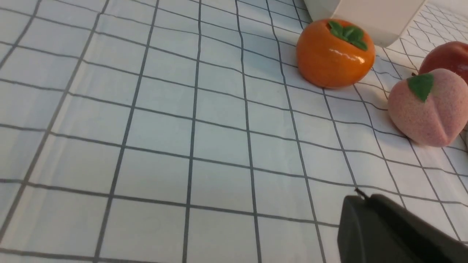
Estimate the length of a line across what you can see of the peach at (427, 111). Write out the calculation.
Physical span ≈ 7.5 cm
Edges: (427, 72), (427, 145)
Apparent span = 145 − 72 = 73 px
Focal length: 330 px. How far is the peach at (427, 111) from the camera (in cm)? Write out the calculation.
Depth = focal length × physical span ÷ apparent span = 330 × 7.5 ÷ 73 = 33.9 cm
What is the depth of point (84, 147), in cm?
21.6
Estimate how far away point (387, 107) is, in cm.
40.0
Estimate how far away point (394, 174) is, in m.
0.320
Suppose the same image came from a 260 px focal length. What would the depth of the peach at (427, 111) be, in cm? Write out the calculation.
Depth = focal length × physical span ÷ apparent span = 260 × 7.5 ÷ 73 = 26.7 cm
